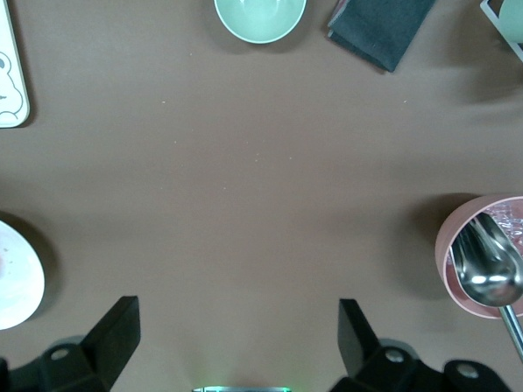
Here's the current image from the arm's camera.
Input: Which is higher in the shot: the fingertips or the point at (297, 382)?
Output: the fingertips
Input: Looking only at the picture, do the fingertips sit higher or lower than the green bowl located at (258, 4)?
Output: lower
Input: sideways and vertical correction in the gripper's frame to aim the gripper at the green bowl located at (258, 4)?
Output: right 0.007 m, up 0.269 m
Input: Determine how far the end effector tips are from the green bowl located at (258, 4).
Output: around 0.429 m
